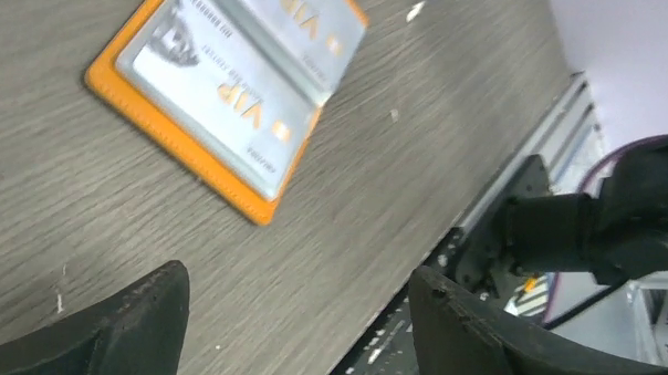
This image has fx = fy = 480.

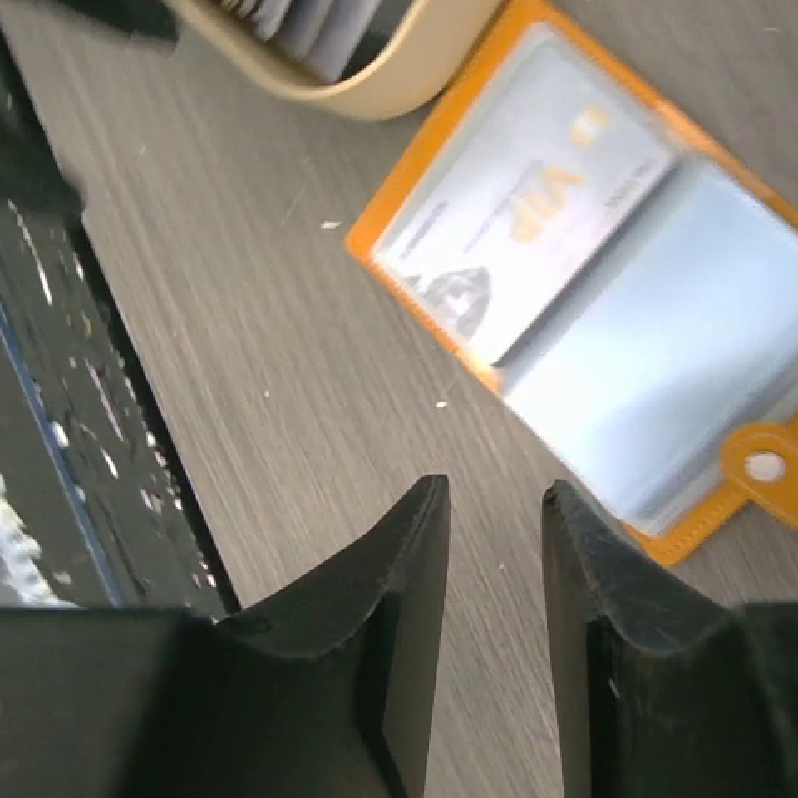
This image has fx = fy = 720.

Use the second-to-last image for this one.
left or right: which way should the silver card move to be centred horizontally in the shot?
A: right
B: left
A
